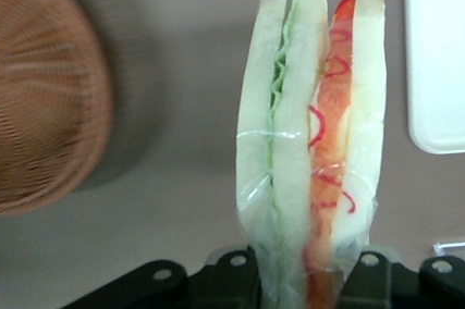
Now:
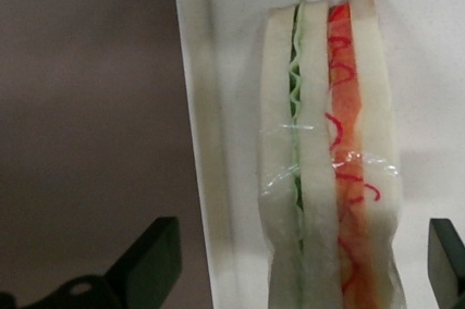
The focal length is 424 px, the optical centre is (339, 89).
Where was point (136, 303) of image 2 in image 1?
on the gripper
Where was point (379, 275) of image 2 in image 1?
moved
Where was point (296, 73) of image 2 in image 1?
moved
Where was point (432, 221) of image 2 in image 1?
on the gripper
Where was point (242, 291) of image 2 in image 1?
[422, 118]
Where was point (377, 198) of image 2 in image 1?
moved
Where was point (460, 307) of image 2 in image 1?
on the gripper
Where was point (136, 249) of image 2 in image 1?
on the gripper
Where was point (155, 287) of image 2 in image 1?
on the gripper
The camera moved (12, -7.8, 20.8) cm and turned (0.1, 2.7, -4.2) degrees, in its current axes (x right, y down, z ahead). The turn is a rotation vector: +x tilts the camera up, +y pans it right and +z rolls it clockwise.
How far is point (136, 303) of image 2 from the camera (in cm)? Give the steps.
Match in image 1: it moves with the camera, so can't triangulate
Depth: about 11.7 cm
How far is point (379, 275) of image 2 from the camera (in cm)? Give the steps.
Match in image 1: it moved, so can't triangulate
Depth: about 13.5 cm
